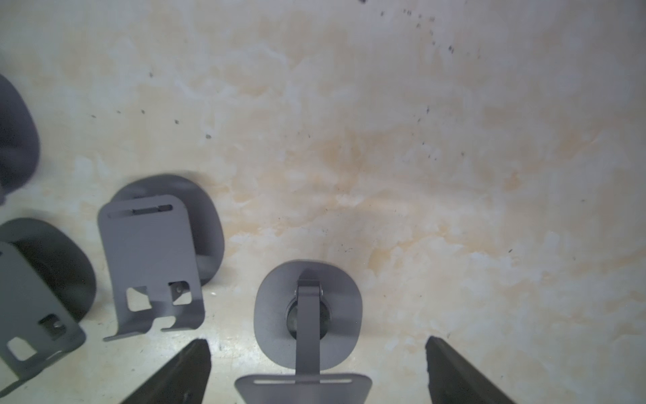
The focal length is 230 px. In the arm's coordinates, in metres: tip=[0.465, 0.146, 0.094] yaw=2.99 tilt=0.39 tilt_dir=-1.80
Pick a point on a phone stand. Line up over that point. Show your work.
Phone stand: pixel (307, 307)
Spot straight below the gripper: (317, 282)
Error right in the image ≈ -0.007 m
Error up in the image ≈ -0.012 m
Image right, in the arm's axes = (cos(yaw), sin(yaw)) = (cos(2.99), sin(2.99)) = (-0.989, 0.151)
Image up, in the arm's axes = (-sin(yaw), cos(yaw)) = (-0.151, -0.989)
Move = error right · image right + error up · image up = -0.007 · (-0.989, 0.151) + (-0.012) · (-0.151, -0.989) = (0.009, 0.011) m
Goal = tip + move = (0.465, 0.146) + (0.009, 0.011) = (0.474, 0.157) m
Length of the move = √(0.009² + 0.011²) = 0.014 m
Lined up before the move (within 0.02 m)? 0.014 < 0.02, so yes
